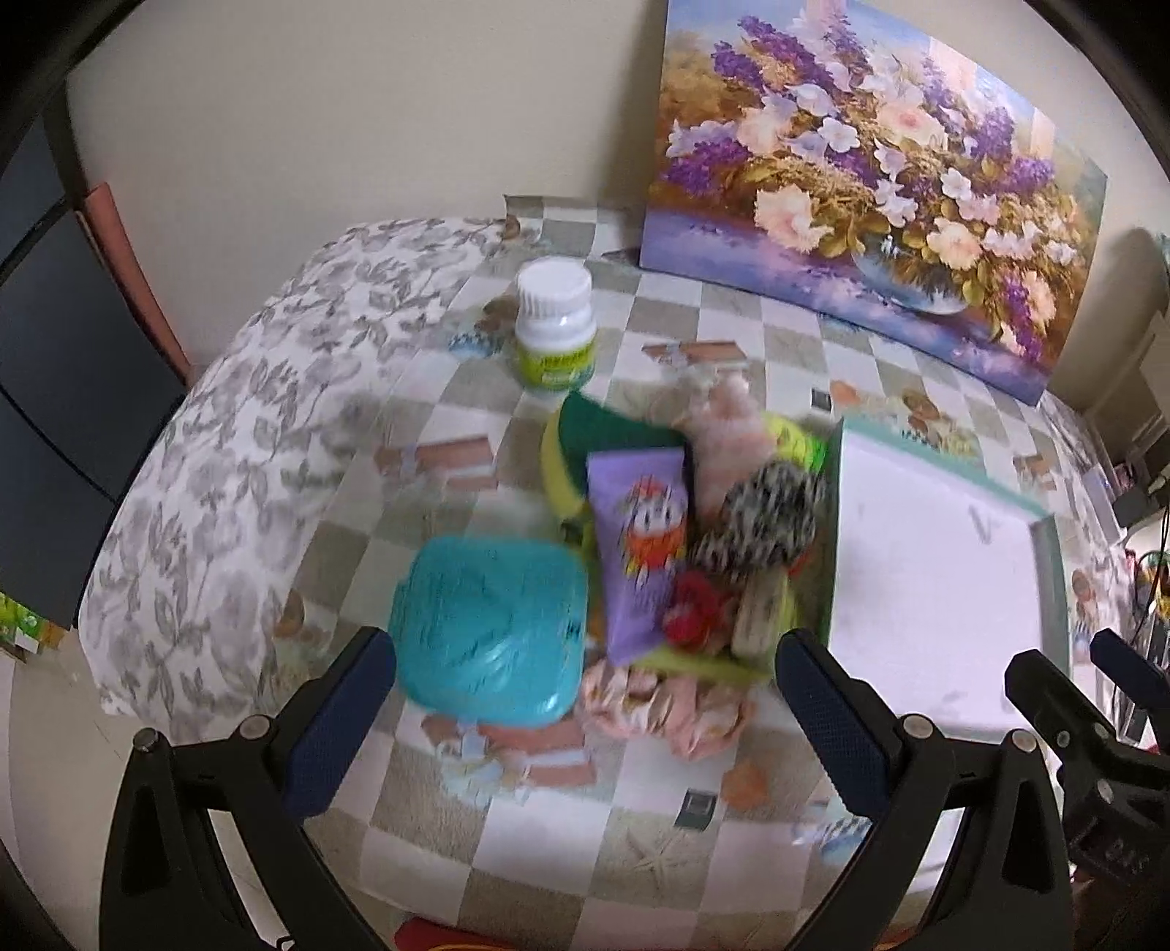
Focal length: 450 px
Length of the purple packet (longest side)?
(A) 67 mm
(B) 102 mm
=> B
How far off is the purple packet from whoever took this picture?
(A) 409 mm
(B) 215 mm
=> B
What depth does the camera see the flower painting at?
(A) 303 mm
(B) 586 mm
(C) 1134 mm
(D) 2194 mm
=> A
